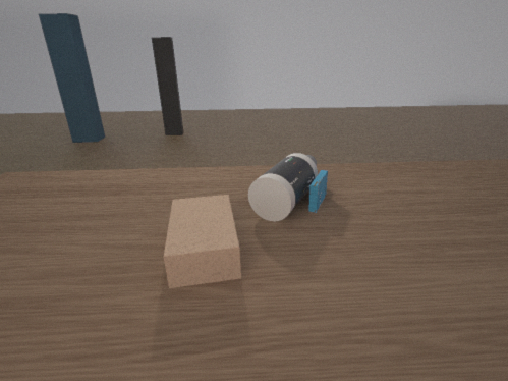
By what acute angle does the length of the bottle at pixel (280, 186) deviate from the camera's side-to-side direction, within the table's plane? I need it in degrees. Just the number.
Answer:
62
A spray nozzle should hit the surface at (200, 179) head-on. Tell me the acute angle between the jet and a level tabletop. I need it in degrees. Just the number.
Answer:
90
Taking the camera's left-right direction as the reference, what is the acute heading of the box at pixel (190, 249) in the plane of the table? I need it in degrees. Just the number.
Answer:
81
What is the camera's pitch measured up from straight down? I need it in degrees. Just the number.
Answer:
65
